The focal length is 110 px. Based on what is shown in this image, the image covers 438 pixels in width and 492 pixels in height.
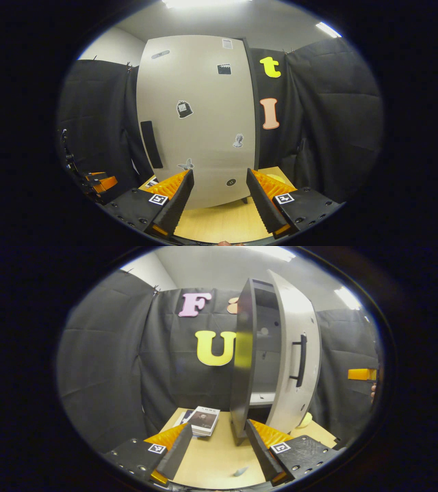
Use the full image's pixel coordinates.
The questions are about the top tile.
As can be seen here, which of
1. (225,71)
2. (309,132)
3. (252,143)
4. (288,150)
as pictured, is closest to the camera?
(225,71)

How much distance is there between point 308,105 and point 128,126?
1646 millimetres

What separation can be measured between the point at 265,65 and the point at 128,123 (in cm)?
146.4

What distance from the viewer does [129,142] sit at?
0.789 m

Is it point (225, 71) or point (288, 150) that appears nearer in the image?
point (225, 71)

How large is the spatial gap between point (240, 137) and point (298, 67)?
39.61 inches

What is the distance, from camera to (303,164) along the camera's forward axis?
2.470ft

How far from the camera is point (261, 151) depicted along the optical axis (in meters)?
0.958

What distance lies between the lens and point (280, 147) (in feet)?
3.153

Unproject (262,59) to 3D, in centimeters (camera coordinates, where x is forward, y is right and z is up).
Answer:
(83.5, 42.7, 74.7)

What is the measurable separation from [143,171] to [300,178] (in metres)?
1.631

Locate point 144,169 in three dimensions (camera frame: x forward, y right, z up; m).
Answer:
(0.873, -0.789, -0.532)

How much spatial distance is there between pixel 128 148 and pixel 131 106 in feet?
1.503

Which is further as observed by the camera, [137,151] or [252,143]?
[137,151]

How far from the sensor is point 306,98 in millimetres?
710

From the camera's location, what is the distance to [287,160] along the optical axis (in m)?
0.911

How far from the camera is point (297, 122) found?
2.743 feet

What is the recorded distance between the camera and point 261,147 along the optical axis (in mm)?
952

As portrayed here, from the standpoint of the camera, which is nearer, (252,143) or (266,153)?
(252,143)

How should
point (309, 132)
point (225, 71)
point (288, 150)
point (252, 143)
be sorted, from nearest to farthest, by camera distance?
point (225, 71), point (252, 143), point (309, 132), point (288, 150)

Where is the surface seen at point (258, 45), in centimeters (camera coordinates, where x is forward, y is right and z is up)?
(82.0, 42.4, 97.8)

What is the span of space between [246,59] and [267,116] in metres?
0.724

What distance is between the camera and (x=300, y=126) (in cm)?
83.4
